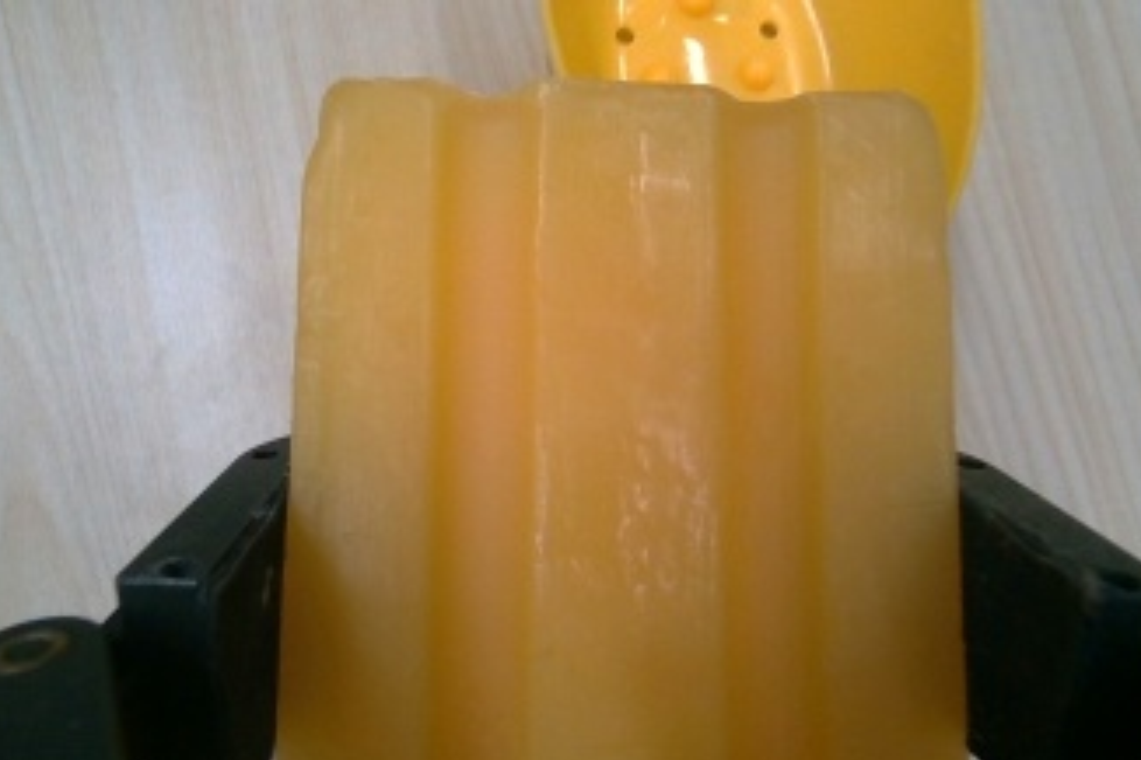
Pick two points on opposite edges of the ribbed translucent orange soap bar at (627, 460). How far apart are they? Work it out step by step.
Physical size ≈ 6.6 cm
Edges: (292, 460), (953, 460)
Size in pixels = 953 − 292 = 661 px
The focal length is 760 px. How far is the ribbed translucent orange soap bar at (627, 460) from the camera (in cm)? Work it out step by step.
Distance from the camera = focal length × physical size / size in pixels = 760 × 6.6 / 661 = 7.6 cm
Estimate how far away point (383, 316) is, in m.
0.076
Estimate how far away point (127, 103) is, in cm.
18.6
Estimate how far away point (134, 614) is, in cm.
6.3
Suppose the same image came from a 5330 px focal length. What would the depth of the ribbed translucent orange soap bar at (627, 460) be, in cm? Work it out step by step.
Distance from the camera = focal length × physical size / size in pixels = 5330 × 6.6 / 661 = 53.2 cm
